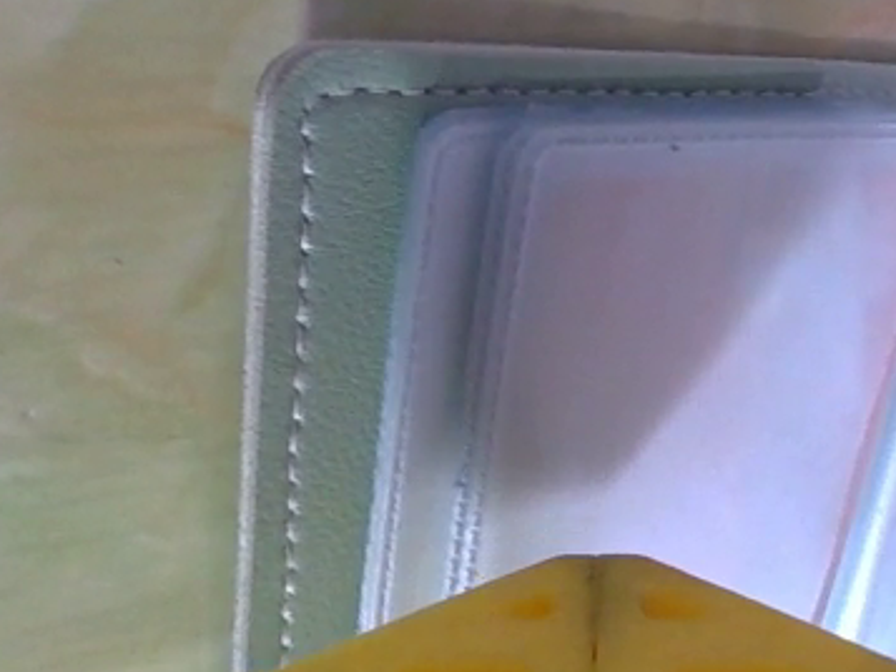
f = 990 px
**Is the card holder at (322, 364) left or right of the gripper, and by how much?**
left 0.9 in

